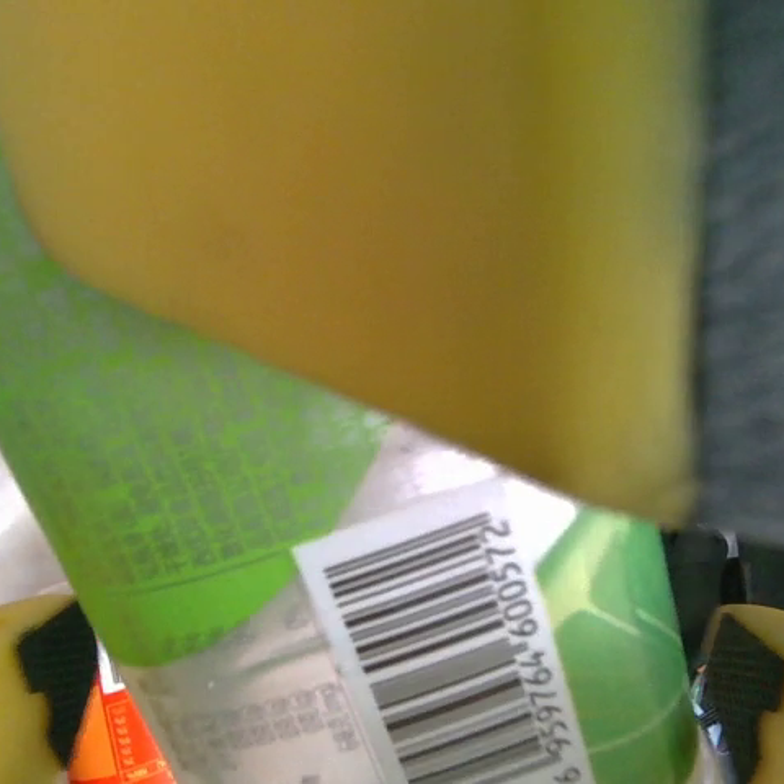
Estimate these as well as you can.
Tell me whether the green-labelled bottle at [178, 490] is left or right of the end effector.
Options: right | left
left

